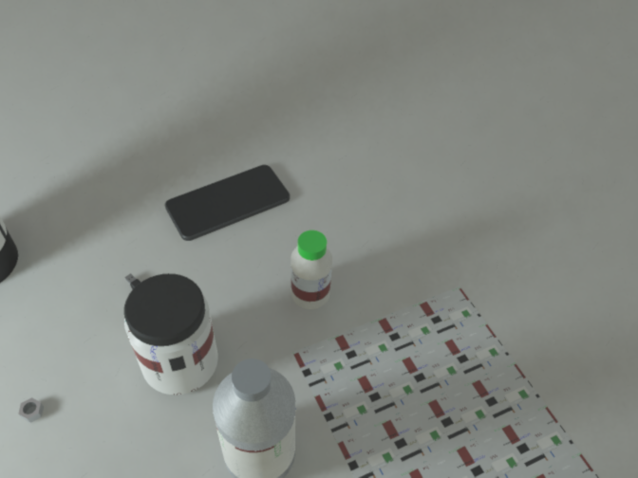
Give the depth of the nut located at (27, 406) relative to the camera. [mm]
Answer:
Around 627 mm
Find the distance between the jar located at (171, 333) and the camera. [mm]
Answer:
Around 563 mm
What's the as-the-crow-flies distance from the jar located at (171, 333) to the phone located at (226, 202)? [mm]
Answer:
Around 269 mm
